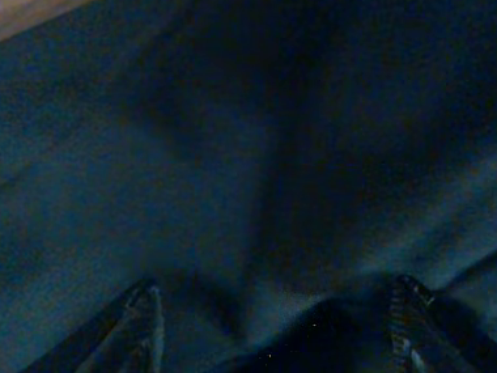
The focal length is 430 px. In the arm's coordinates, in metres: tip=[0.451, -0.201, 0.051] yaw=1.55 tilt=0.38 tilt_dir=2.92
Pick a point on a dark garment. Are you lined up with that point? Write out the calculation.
Dark garment: pixel (378, 100)
Where the gripper would land: (264, 229)
Error right in the picture: about 0.040 m
Error up in the picture: about 0.046 m
Picture right, in the arm's axes = (cos(yaw), sin(yaw)) = (cos(1.55), sin(1.55)) = (0.021, 1.000)
Picture up, in the arm's axes = (-sin(yaw), cos(yaw)) = (-1.000, 0.021)
Move = error right * picture right + error up * picture up = 0.040 * (0.021, 1.000) + 0.046 * (-1.000, 0.021) = (-0.045, 0.041) m
Target = tip + move = (0.451, -0.201) + (-0.045, 0.041) = (0.406, -0.160) m
Length of the move = sqrt((-0.045)^2 + 0.041^2) = 0.061 m
Lined up (within 0.02 m)? 0.061 >= 0.02, so no
